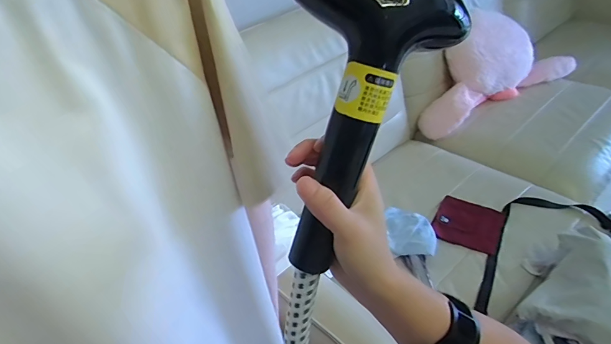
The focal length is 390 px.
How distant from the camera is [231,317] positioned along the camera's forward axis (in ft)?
1.603

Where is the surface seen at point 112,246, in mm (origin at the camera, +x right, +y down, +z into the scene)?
(-153, 59, 306)

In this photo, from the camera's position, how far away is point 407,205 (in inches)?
53.11

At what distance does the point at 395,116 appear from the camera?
1.448 meters

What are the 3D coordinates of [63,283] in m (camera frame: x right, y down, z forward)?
(-0.175, 0.081, 0.280)

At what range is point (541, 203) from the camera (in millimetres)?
1116

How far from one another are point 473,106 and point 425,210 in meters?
0.428

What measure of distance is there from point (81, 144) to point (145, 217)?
3.18 inches

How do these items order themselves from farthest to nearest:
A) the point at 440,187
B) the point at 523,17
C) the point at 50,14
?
the point at 523,17 → the point at 440,187 → the point at 50,14

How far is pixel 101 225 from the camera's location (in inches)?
11.68

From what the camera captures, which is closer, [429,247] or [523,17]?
[429,247]

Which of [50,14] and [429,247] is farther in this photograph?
[429,247]

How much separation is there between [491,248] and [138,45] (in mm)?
991

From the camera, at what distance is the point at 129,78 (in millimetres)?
295

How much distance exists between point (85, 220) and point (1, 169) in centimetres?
6.4

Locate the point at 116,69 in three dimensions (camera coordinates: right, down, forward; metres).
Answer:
(-0.140, -0.076, 0.286)

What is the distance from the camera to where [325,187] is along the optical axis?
27.9cm

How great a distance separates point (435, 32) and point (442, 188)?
3.572 feet

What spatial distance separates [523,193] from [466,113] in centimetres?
36.5

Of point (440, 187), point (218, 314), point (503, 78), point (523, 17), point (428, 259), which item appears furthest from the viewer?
point (523, 17)

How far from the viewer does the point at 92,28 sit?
10.47 inches

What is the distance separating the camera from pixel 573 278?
0.791 m

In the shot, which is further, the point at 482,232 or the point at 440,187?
the point at 440,187
